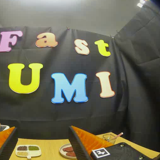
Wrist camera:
Relative to the camera, the spot at column 7, row 53 sits at a depth of 0.765 meters.
When the spot at column 47, row 13 and the spot at column 102, row 30 are compared by distance to the camera, the closer is the spot at column 47, row 13.
The depth of the spot at column 13, row 43 is 0.826 meters.
In the real scene, the spot at column 93, row 28 and the spot at column 109, row 117 are separated by 2.182 meters, point to point.
The photo places the spot at column 49, row 132 at a depth of 0.706 meters.
